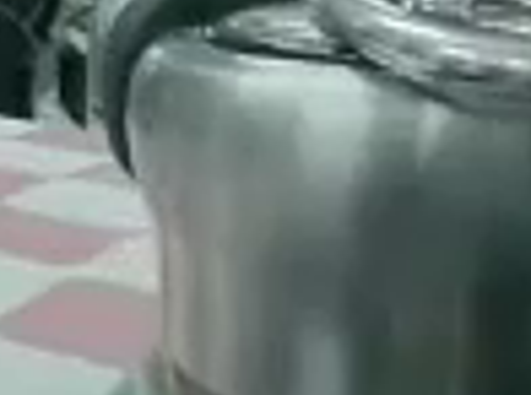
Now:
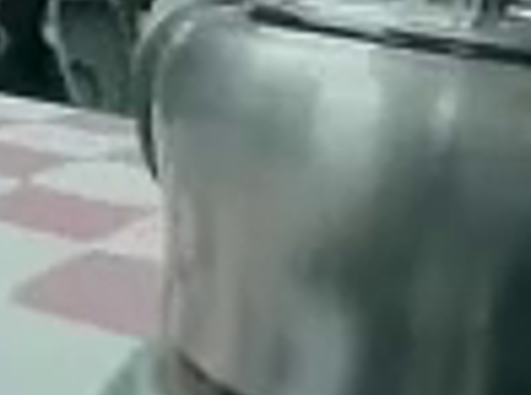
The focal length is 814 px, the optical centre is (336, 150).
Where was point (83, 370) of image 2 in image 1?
out of view
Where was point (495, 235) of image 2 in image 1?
moved
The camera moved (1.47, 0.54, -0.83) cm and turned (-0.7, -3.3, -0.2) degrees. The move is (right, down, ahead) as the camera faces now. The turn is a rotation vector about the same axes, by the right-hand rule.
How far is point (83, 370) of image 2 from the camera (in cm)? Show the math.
Match in image 1: out of view, so can't triangulate
Depth by eye ~ 26.4 cm
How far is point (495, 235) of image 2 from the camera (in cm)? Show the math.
Match in image 1: it moved, so can't triangulate
Depth by eye ~ 7.4 cm
